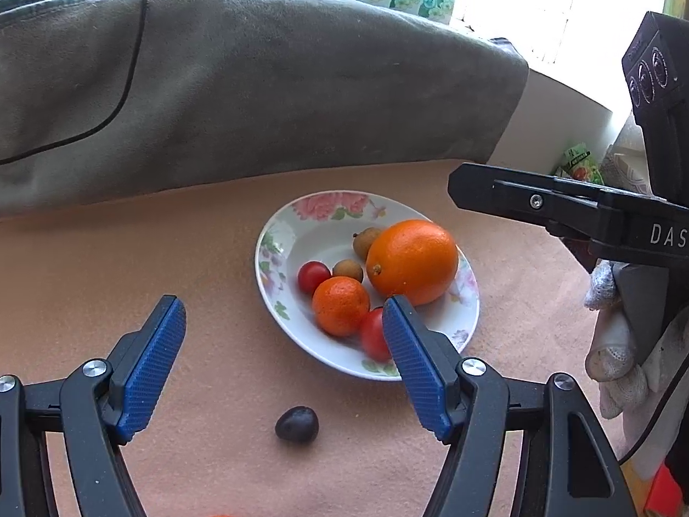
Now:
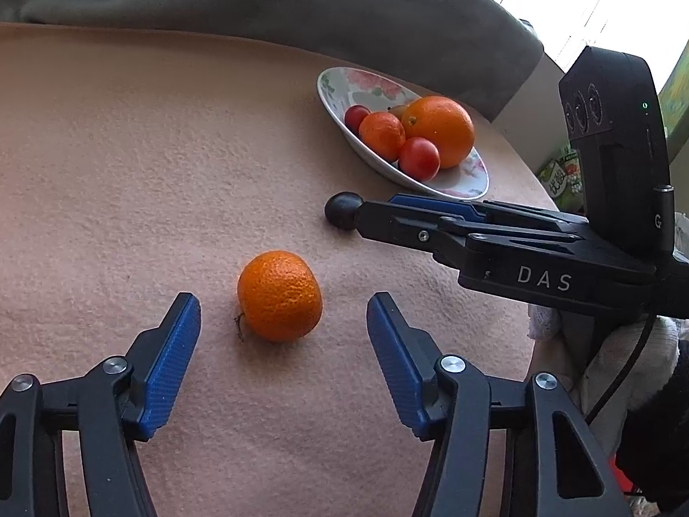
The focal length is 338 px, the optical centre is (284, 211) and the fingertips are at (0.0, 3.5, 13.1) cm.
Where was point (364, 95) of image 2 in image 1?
[323, 227]
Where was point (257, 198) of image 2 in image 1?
[205, 430]
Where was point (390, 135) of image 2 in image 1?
[347, 313]
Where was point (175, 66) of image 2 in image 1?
[107, 255]
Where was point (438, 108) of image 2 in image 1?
[405, 251]
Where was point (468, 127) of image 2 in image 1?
[446, 250]
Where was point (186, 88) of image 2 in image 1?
[121, 288]
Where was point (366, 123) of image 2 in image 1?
[319, 298]
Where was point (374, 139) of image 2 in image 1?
[328, 321]
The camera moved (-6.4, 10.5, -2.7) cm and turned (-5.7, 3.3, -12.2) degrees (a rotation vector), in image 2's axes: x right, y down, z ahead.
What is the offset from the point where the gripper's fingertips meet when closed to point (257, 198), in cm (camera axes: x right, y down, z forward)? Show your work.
In image 1: (205, 430)
Lens distortion: too large to triangulate
Depth ≈ 19.6 cm
Right of the camera = (x - centre x) × depth / focal length = (257 - 284) × 19.6 / 338 = -1.6 cm
Down from the camera = (y - centre y) × depth / focal length = (198 - 211) × 19.6 / 338 = -0.8 cm
From the fingertips = (right, down, depth) - fingertips = (-1.6, -0.8, 19.6) - (0.0, 3.5, 13.1) = (-1.6, -4.3, 6.5) cm
Between the fingers? no
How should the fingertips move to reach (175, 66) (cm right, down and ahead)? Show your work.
In image 1: (107, 255)
Lens distortion: too large to triangulate
Depth ≈ 26.4 cm
Right of the camera ≈ -9.5 cm
Down from the camera ≈ -12.6 cm
From the fingertips = (right, down, depth) - fingertips = (-9.5, -12.6, 26.4) - (0.0, 3.5, 13.1) = (-9.5, -16.1, 13.3) cm
Between the fingers? no
